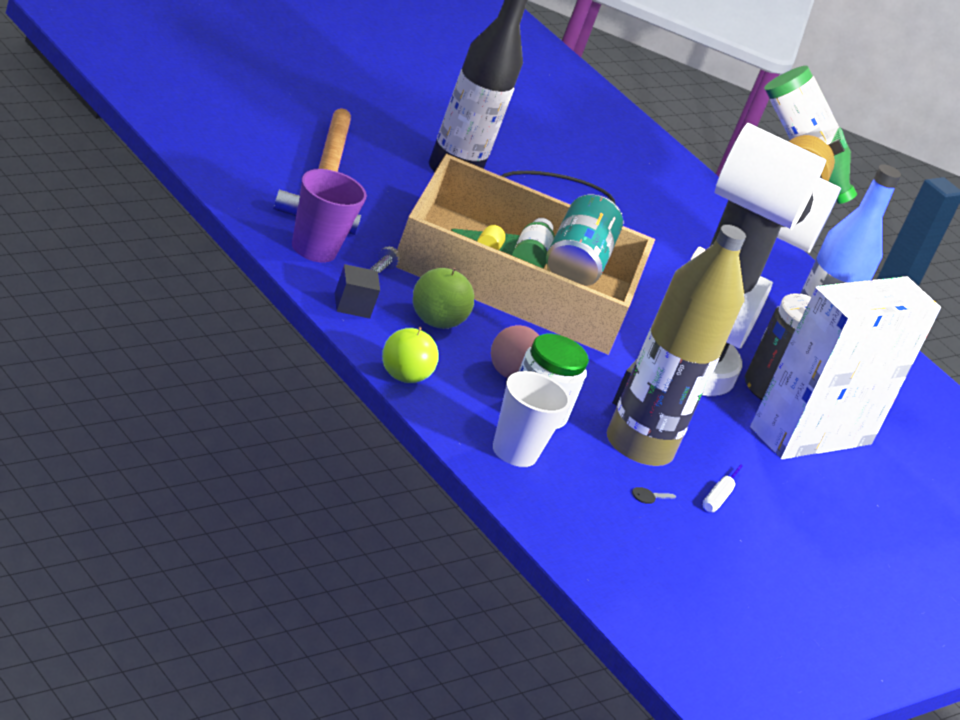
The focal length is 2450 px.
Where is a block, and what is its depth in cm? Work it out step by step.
Pixel: (357, 291)
Edges: (352, 314), (362, 268)
Size in the image = sqrt((362 - 352)^2 + (314 - 268)^2) = 47 px
True size ≈ 5.8 cm
Distance = focal length * true size / size in the image = 2450 * 5.8 / 47 = 302.3 cm
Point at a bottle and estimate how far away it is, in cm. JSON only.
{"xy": [535, 242], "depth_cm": 311.7}
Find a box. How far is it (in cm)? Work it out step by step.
Pixel: (844, 366)
Edges: (798, 455), (886, 279)
Size in the image = sqrt((886 - 798)^2 + (455 - 279)^2) = 197 px
True size ≈ 24.5 cm
Distance = focal length * true size / size in the image = 2450 * 24.5 / 197 = 304.7 cm
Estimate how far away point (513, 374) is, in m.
2.843
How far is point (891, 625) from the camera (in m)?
2.831
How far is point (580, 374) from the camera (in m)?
2.903
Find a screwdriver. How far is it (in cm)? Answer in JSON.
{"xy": [720, 492], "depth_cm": 291.1}
